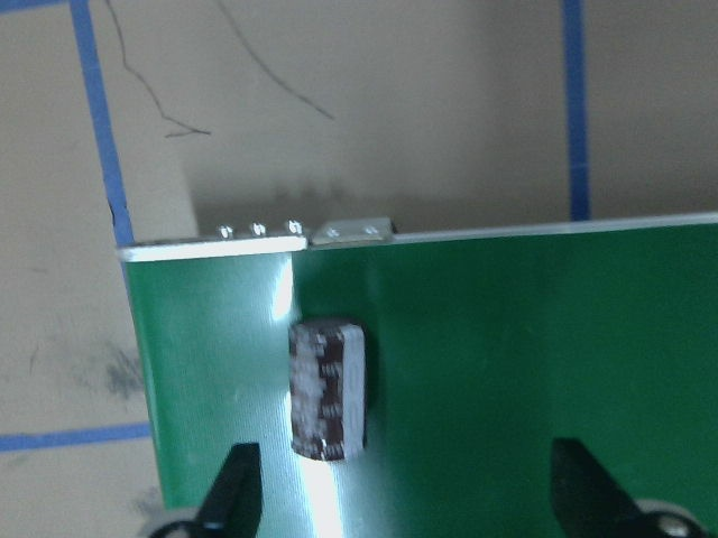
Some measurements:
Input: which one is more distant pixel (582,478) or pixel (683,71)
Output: Pixel (683,71) is the farther one.
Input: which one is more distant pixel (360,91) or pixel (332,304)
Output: Pixel (360,91) is the farther one.
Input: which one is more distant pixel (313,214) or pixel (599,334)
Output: Pixel (313,214) is the farther one.
